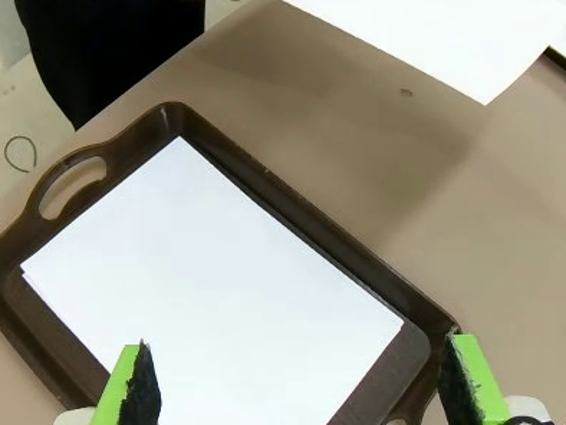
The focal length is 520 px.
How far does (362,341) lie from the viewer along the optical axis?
1.522ft

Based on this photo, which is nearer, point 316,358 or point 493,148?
point 316,358

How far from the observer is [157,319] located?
45.2 centimetres

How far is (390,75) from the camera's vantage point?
61.3 cm

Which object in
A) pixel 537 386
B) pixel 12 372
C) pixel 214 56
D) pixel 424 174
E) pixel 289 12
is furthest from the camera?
pixel 289 12

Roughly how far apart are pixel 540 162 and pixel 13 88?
1623 millimetres

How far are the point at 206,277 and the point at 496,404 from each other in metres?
0.388

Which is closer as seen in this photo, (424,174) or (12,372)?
(12,372)

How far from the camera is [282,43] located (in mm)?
618

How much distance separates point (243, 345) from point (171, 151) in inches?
8.37

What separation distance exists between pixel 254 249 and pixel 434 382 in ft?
0.683

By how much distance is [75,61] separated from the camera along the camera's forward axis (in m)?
0.759

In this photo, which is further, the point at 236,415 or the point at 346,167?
the point at 346,167

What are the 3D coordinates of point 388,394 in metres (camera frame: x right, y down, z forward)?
(0.095, 0.165, 0.445)

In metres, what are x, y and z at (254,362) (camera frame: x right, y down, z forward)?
(-0.025, 0.132, 0.445)

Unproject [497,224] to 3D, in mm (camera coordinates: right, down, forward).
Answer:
(236, 15, 538)

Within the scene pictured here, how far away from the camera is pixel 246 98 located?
0.575 m

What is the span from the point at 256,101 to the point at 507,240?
31.9cm

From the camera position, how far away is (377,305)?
479mm

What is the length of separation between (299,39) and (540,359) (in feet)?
1.531

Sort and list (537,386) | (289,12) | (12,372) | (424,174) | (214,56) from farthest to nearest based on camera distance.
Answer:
(289,12), (214,56), (424,174), (537,386), (12,372)

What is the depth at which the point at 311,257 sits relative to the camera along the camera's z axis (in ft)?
1.620

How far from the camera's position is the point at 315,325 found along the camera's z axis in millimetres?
466
